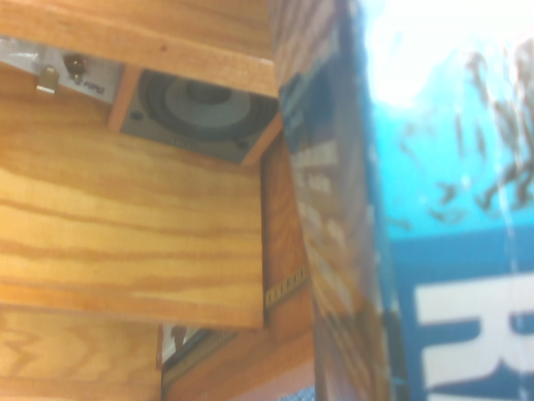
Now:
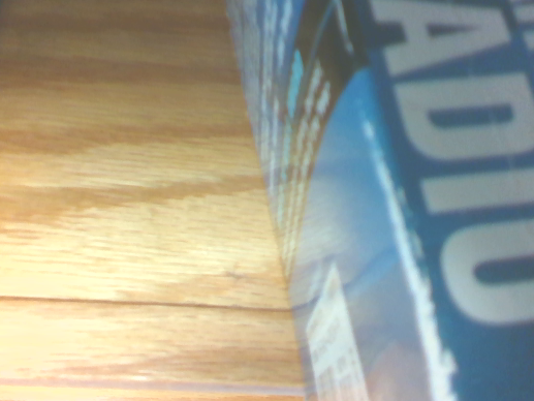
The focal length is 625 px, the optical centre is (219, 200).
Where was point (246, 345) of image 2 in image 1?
[176, 21]
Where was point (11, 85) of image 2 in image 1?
out of view
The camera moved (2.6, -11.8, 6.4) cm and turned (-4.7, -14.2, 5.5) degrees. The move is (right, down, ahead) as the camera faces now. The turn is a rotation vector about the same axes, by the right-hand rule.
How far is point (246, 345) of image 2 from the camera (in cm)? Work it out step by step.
Match in image 1: (176, 21)
Lens distortion: small
With the camera's turn undone = (176, 21) rotated by (4.7, 14.2, -5.5) degrees = (313, -41)
Shift in y = -41 - 345 = -386 px
Pixels from centre = -41 - 200 = -241 px
Depth = (focal length * move down - pixels from centre * move ahead) / shift = (625 * (-11.8) - (-241) * 6.4) / (-386) = (-7375 - (-1542.4)) / (-386) = -5832.6 / (-386) = 15.1 cm
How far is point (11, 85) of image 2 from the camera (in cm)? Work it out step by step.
Match in image 1: out of view, so can't triangulate
Estimated depth ≈ 17.5 cm
